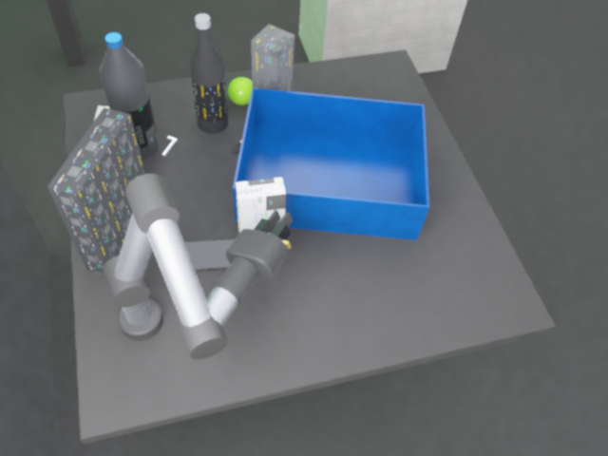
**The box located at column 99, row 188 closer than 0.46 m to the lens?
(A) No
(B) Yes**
(A) No

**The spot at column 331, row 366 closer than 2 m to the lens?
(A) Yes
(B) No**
(A) Yes

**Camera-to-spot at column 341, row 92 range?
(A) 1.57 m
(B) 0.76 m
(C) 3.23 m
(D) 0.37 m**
(A) 1.57 m

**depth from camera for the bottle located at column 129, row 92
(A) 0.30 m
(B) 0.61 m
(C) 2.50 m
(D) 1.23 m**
(D) 1.23 m

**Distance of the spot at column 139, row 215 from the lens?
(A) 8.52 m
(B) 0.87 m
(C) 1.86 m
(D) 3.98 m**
(B) 0.87 m

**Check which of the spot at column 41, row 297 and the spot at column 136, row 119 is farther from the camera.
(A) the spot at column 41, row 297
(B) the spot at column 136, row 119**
(A) the spot at column 41, row 297

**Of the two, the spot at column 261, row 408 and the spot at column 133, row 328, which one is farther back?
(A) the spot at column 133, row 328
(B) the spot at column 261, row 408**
(B) the spot at column 261, row 408

